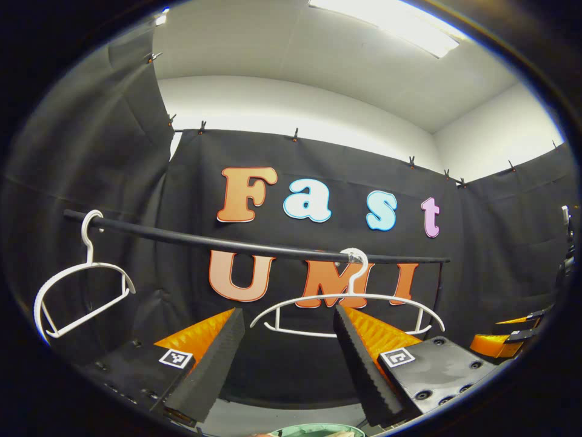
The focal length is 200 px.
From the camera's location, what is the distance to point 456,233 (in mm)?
960

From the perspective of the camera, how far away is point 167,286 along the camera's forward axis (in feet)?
2.40

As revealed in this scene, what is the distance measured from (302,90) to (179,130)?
5.402ft

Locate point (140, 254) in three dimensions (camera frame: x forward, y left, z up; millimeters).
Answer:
(655, 663, -178)

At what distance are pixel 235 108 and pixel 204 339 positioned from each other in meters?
2.16

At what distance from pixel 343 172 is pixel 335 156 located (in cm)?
12.6

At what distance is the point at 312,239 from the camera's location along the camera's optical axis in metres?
0.91

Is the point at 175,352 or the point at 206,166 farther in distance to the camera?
the point at 206,166

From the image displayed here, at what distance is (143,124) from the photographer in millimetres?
639

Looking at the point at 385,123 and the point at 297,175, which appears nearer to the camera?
the point at 297,175

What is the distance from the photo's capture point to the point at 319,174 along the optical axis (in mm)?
1033

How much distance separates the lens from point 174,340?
3.30 inches

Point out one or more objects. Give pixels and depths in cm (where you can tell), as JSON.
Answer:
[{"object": "pale green hamper", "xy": [319, 429]}, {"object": "black rail", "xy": [240, 244], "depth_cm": 26.2}]

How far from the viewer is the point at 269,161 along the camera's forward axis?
1053 mm

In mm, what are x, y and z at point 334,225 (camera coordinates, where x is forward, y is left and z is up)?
(942, -218, -39)

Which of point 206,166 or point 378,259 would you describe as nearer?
point 378,259

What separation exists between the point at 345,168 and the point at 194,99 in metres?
1.98

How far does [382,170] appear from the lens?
1063 millimetres
